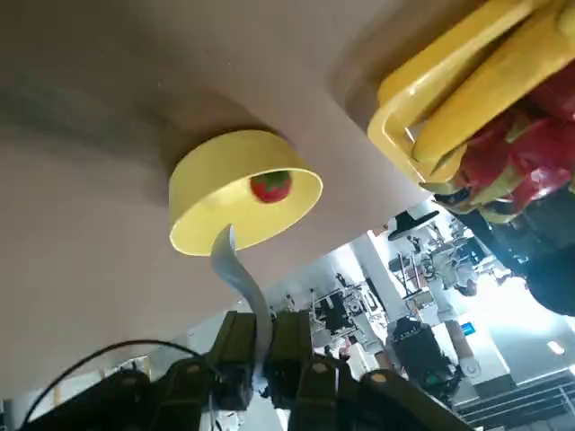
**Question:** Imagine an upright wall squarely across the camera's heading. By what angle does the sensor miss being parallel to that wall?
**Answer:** Approximately 21°.

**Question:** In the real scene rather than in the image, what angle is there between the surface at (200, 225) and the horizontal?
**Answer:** Approximately 65°.

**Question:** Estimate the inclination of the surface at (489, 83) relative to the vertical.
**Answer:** Approximately 13°.

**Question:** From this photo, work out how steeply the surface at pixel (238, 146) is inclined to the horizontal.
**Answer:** Approximately 74°.

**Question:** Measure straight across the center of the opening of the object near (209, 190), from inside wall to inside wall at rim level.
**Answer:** Approximately 111 mm.

